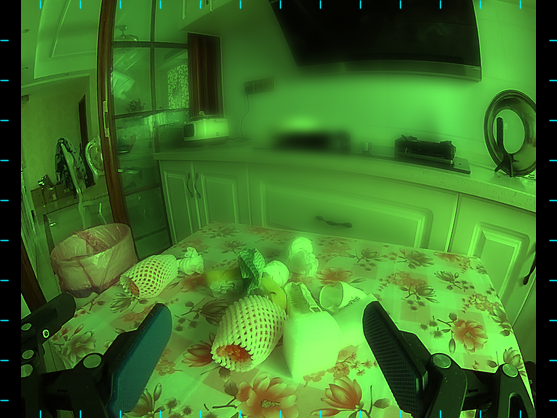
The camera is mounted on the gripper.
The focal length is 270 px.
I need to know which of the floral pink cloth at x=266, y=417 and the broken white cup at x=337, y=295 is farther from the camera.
the broken white cup

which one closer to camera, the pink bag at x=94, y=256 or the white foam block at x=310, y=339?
the white foam block

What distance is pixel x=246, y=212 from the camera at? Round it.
about 110 cm

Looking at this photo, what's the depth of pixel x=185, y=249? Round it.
about 66 cm

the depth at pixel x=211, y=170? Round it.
about 117 cm

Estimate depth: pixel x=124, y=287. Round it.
about 45 cm

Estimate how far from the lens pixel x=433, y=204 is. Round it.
about 62 cm

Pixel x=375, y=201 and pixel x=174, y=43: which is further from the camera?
pixel x=174, y=43

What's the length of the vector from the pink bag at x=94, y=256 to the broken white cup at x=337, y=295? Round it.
about 50 cm

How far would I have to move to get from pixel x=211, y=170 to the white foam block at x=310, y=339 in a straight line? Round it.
about 101 cm

